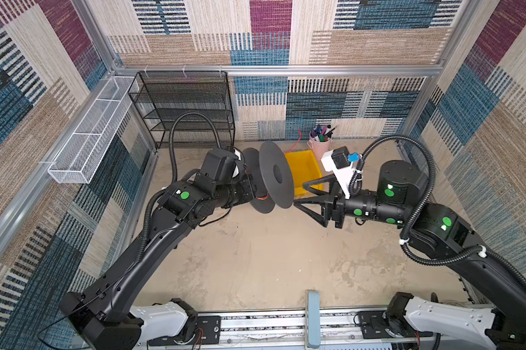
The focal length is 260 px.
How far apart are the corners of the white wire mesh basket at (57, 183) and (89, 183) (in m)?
0.077
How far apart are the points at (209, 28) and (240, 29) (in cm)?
10.5
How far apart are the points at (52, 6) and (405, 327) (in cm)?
125.3
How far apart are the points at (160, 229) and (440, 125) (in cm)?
106.5
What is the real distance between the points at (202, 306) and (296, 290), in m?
0.294
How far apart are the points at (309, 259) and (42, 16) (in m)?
1.027
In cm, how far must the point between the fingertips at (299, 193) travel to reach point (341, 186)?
10.5
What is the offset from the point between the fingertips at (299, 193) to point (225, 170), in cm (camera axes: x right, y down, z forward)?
-15.3, -5.1, -3.8
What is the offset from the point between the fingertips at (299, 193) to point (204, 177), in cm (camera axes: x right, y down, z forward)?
-19.4, -3.6, -4.6
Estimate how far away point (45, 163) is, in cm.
64.3
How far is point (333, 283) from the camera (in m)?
0.832
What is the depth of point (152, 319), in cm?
51.2
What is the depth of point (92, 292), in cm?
39.0
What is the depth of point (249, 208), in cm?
68.5
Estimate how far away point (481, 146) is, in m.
0.812
